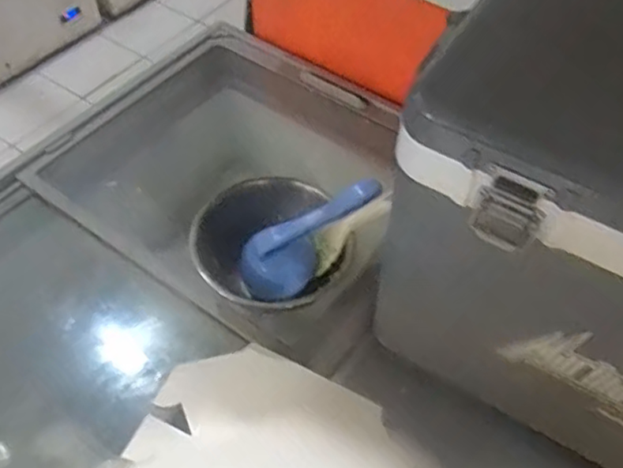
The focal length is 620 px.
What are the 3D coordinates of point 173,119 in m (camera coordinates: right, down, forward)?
(-0.229, -0.189, 1.035)

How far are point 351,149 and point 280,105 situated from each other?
14.7cm

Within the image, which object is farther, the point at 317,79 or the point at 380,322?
the point at 317,79

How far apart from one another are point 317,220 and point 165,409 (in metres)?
0.272

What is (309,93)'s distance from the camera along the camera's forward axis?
41.90 inches

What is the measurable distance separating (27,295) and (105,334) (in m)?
0.143

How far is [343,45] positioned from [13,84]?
1397 millimetres

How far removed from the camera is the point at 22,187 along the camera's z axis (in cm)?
88.7

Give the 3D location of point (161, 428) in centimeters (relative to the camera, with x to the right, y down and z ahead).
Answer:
(-15.4, 19.9, 63.9)

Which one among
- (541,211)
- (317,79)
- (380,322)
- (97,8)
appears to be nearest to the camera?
(541,211)

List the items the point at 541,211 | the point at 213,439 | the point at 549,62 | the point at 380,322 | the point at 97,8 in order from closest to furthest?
the point at 541,211
the point at 549,62
the point at 213,439
the point at 380,322
the point at 97,8

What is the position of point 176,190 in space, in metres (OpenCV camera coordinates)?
(-0.230, -0.073, 1.062)

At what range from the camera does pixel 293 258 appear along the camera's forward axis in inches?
29.59

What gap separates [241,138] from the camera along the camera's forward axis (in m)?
1.074

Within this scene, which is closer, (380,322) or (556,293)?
(556,293)

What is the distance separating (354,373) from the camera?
731 millimetres

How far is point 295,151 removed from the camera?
1100mm

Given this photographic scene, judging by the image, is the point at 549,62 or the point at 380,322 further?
the point at 380,322

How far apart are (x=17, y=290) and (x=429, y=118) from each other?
2.098 feet

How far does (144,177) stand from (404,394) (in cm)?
57.1

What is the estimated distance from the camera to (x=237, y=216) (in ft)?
2.942

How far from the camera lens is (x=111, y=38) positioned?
227.9cm

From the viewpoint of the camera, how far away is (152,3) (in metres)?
2.329
